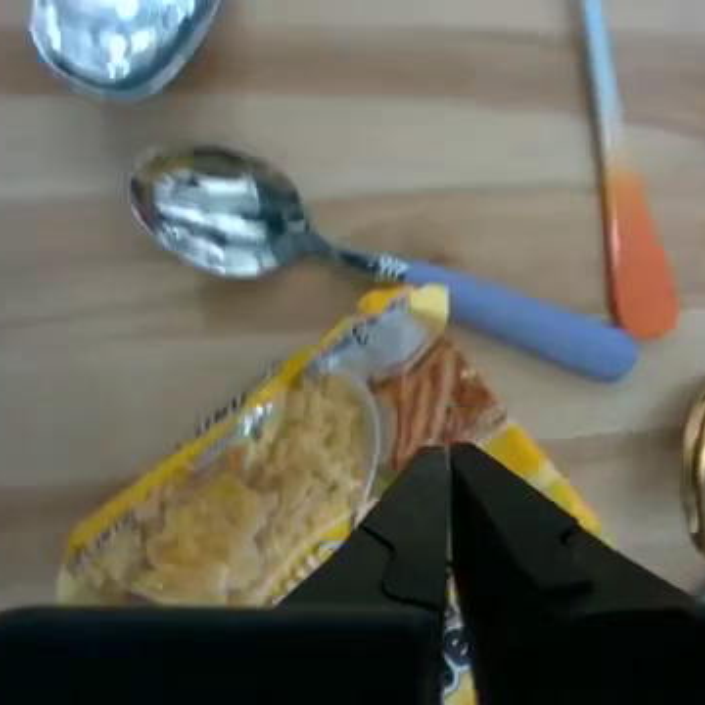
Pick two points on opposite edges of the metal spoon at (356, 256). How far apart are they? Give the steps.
Real size ≈ 17.0 cm
Endpoints: (130, 181), (636, 349)
Size in pixels = √((636 − 130)² + (349 − 181)²) = 533 px
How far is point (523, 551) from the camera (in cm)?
6.8
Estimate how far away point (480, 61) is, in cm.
19.0
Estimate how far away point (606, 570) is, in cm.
6.4
